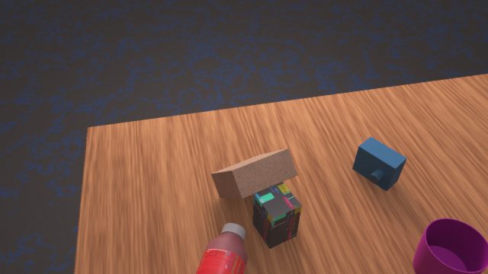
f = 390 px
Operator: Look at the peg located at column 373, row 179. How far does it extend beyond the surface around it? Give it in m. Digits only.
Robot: 0.016
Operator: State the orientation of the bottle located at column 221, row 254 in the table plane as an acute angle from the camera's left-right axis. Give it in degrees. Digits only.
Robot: 75
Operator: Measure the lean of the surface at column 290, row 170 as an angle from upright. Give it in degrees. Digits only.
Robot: 47
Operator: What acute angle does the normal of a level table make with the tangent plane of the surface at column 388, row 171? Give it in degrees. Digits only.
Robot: 0
